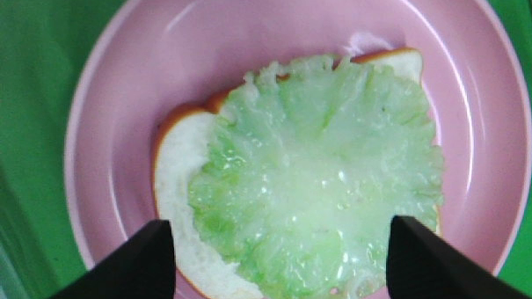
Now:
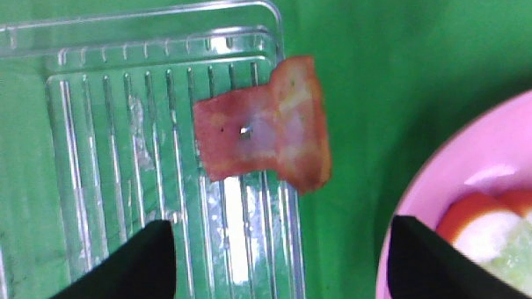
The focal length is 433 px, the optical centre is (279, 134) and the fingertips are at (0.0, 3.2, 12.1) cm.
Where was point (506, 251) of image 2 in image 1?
[211, 153]
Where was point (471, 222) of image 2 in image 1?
[167, 135]
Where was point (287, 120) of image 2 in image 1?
out of view
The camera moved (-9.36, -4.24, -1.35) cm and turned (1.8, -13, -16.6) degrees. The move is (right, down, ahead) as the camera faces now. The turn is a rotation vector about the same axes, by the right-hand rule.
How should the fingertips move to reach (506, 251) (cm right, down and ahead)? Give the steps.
Same point in image 1: (211, 153)
Lens distortion: small
Without the rotation = (211, 153) rotated by (-1.8, 13, 16.6) degrees = (304, 160)
Shift in x = 304 - 506 = -202 px
Pixels from centre = 304 - 279 = 25 px
Depth = (focal length * move right - pixels from centre * move ahead) / shift = (433 * (-9.36) - 25 * (-1.35)) / (-202) = (-4052.88 - (-33.75)) / (-202) = -4019.13 / (-202) = 19.9 cm
Right of the camera: about 10.3 cm
Down from the camera: about 5.3 cm
Offset = (right, down, depth) - fingertips = (10.3, 5.3, 19.9) - (0.0, 3.2, 12.1) = (10.3, 2.1, 7.8) cm
If I closed now, would that point be between the fingertips? no
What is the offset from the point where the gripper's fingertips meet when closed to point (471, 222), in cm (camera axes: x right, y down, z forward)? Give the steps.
Same point in image 1: (167, 135)
Lens distortion: small
Without the rotation = (167, 135) rotated by (-1.8, 13, 16.6) degrees = (269, 131)
Shift in x = 269 - 471 = -202 px
Pixels from centre = 269 - 279 = -10 px
Depth = (focal length * move right - pixels from centre * move ahead) / shift = (433 * (-9.36) - (-10) * (-1.35)) / (-202) = (-4052.88 - 13.5) / (-202) = -4066.38 / (-202) = 20.1 cm
Right of the camera = (x - centre x) * depth / focal length = (471 - 279) * 20.1 / 433 = 8.9 cm
Down from the camera = (y - centre y) * depth / focal length = (222 - 134) * 20.1 / 433 = 4.1 cm
Offset = (right, down, depth) - fingertips = (8.9, 4.1, 20.1) - (0.0, 3.2, 12.1) = (8.9, 0.9, 8.0) cm
If I closed now, would that point be between the fingertips? no
